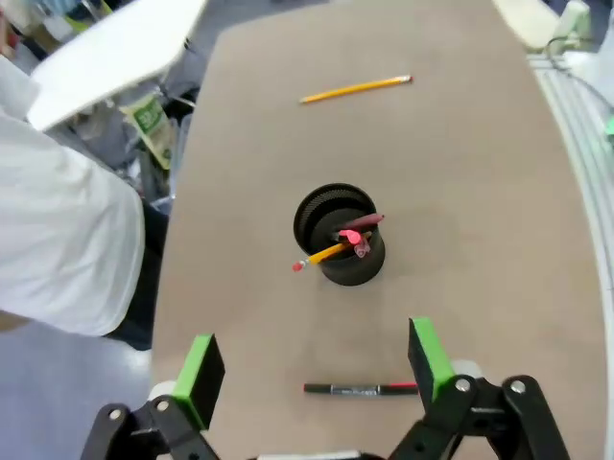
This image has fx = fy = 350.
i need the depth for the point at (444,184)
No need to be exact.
around 42cm
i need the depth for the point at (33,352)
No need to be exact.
around 177cm
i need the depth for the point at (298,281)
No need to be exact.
around 43cm
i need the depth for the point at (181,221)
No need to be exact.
around 51cm
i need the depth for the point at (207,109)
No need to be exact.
around 59cm
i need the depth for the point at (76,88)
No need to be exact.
around 85cm
